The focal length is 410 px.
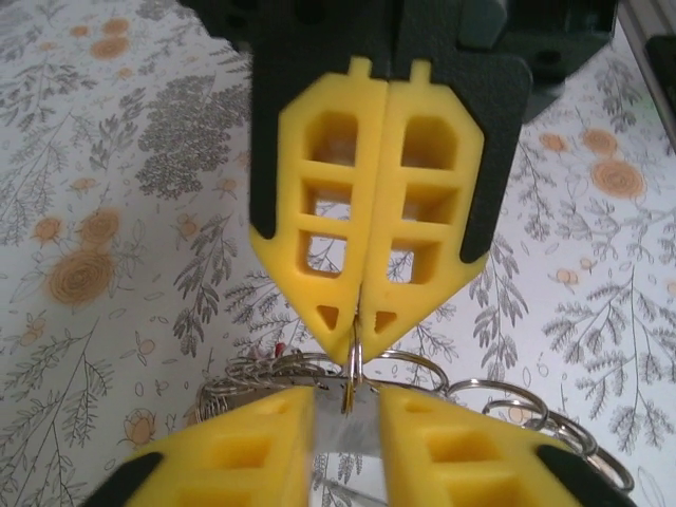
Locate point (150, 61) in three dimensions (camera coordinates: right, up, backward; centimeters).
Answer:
(-19.4, 19.5, -41.4)

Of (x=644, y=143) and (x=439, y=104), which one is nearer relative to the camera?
(x=439, y=104)

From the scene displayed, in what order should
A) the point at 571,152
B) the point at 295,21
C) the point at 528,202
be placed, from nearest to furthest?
the point at 295,21, the point at 528,202, the point at 571,152

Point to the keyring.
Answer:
(496,396)

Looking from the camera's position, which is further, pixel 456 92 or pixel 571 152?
pixel 571 152

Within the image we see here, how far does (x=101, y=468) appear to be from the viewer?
0.217m

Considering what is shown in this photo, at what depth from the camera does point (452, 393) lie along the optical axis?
0.764 feet

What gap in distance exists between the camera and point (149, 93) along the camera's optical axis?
38.7 centimetres

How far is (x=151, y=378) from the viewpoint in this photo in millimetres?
242

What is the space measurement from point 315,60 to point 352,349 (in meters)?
0.060

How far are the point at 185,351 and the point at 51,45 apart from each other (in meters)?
0.398

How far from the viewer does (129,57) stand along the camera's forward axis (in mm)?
420

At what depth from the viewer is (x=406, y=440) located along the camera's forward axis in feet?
0.224

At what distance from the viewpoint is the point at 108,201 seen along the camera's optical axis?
31.6cm

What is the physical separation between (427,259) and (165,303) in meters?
0.223

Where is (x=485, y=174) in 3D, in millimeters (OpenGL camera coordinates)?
(28, 15, -80)

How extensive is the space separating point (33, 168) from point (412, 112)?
377mm

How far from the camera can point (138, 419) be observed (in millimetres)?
230
